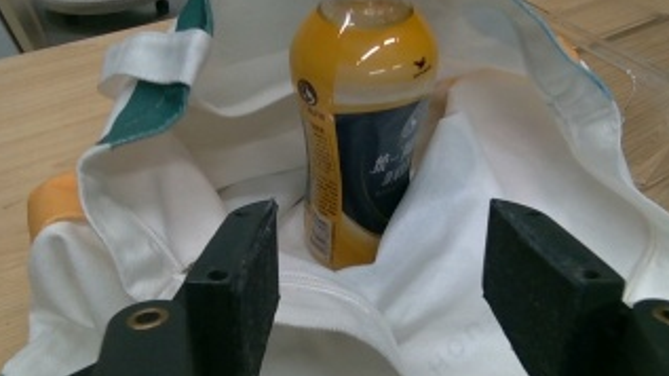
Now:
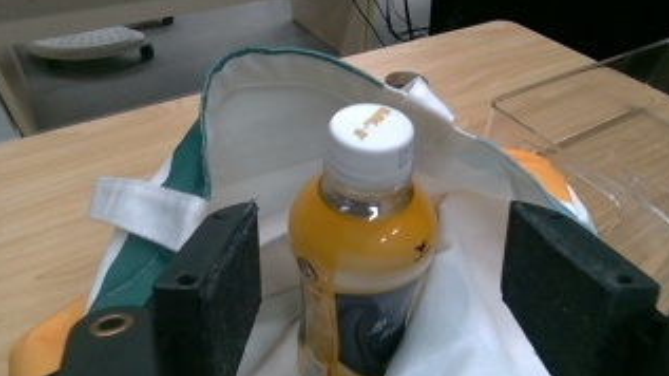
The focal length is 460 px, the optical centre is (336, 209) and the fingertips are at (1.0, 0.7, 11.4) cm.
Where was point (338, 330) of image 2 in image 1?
[340, 167]
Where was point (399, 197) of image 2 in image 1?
[398, 10]
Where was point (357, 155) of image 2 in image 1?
out of view
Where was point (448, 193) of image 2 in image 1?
[457, 77]
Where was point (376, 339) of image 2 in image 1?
[379, 182]
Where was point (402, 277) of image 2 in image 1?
[401, 93]
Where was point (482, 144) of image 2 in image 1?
out of view
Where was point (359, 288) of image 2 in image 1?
[358, 105]
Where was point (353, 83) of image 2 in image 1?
out of view
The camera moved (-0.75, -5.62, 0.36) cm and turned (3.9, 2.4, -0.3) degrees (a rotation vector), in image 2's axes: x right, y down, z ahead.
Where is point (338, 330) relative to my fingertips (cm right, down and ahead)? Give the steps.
Same point in image 1: (340, 167)
Lens distortion: small
Corrected for the turn = (340, 167) rotated by (-3.9, -2.4, 0.3) degrees = (321, 198)
Shift in y = 198 - 330 = -132 px
Pixels from centre = 198 - 209 = -11 px
Depth = (focal length · move down - pixels from centre · move ahead) / shift = (460 · (-5.62) - (-11) · 0.36) / (-132) = (-2585.2 - (-3.96)) / (-132) = -2581.24 / (-132) = 19.6 cm
Right of the camera = (x - centre x) · depth / focal length = (338 - 336) · 19.6 / 460 = 0.1 cm
Down from the camera = (y - centre y) · depth / focal length = (330 - 209) · 19.6 / 460 = 5.2 cm
From the fingertips = (right, down, depth) - fingertips = (0.1, 5.2, 19.6) - (1.0, 0.7, 11.4) = (-0.9, 4.5, 8.2) cm
Between the fingers? no
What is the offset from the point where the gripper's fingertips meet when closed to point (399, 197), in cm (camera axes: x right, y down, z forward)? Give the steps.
Same point in image 1: (398, 10)
Lens distortion: small
Corrected for the turn = (398, 10) rotated by (-3.9, -2.4, 0.3) degrees = (378, 47)
Shift in y = 47 - 197 = -150 px
Pixels from centre = 47 - 209 = -162 px
Depth = (focal length · move down - pixels from centre · move ahead) / shift = (460 · (-5.62) - (-162) · 0.36) / (-150) = (-2585.2 - (-58.32)) / (-150) = -2526.88 / (-150) = 16.8 cm
Right of the camera = (x - centre x) · depth / focal length = (399 - 336) · 16.8 / 460 = 2.3 cm
Down from the camera = (y - centre y) · depth / focal length = (197 - 209) · 16.8 / 460 = -0.4 cm
From the fingertips = (right, down, depth) - fingertips = (2.3, -0.4, 16.8) - (1.0, 0.7, 11.4) = (1.3, -1.1, 5.4) cm
Between the fingers? no
